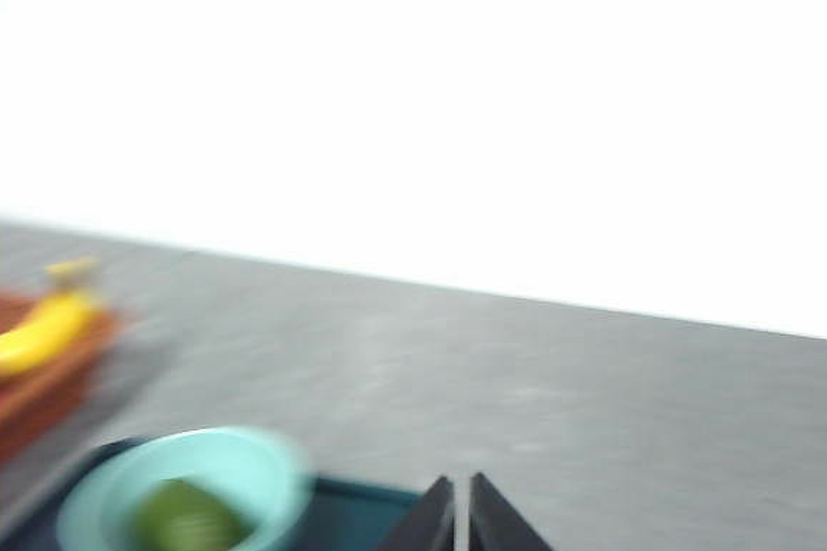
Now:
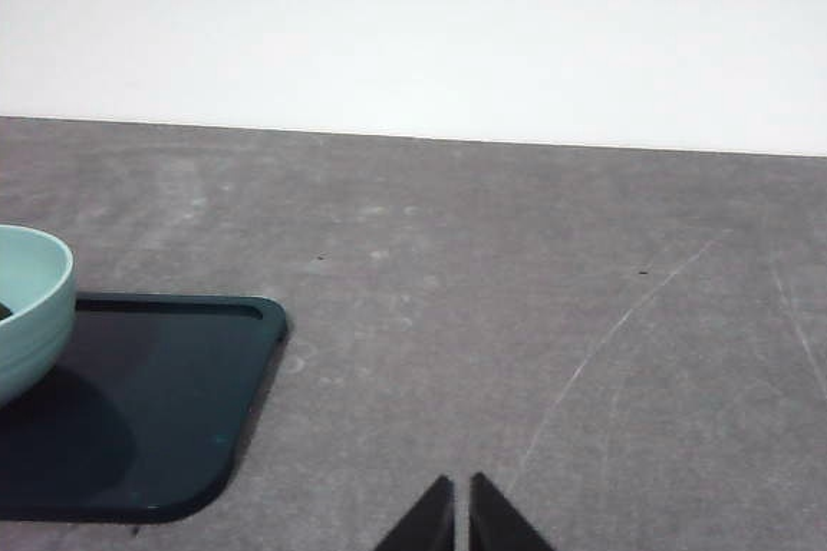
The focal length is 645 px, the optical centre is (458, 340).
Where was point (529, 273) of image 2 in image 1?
[662, 488]
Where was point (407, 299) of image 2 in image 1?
[548, 506]
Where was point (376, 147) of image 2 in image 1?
[531, 313]
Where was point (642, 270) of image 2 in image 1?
[774, 499]
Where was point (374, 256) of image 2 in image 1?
[522, 449]
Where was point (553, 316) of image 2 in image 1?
[682, 547]
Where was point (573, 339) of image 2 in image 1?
out of view
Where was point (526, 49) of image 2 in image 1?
[680, 241]
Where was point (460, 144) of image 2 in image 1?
[608, 314]
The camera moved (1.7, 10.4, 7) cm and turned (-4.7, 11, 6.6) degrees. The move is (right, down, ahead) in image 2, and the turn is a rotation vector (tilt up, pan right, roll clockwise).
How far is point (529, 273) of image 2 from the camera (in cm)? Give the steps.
Same point in image 1: (662, 488)
Lens distortion: small
With the camera's turn undone = (662, 488) rotated by (4.7, -11, -6.6) degrees = (542, 412)
Disparity in y = 412 − 273 = 139 px
Pixels from centre = 412 − 340 = 72 px
Depth = (focal length × move down − pixels from centre × move ahead) ÷ disparity = (645 × 10.4 − 72 × 7) ÷ 139 = (6708 − 504) ÷ 139 = 6204 ÷ 139 = 44.6 cm
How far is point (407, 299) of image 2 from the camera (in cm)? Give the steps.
Same point in image 1: (548, 506)
Lens distortion: small
With the camera's turn undone = (548, 506) rotated by (4.7, -11, -6.6) degrees = (438, 445)
Disparity in y = 445 − 299 = 146 px
Pixels from centre = 445 − 340 = 105 px
Depth = (focal length × move down − pixels from centre × move ahead) ÷ disparity = (645 × 10.4 − 105 × 7) ÷ 146 = (6708 − 735) ÷ 146 = 5973 ÷ 146 = 40.9 cm
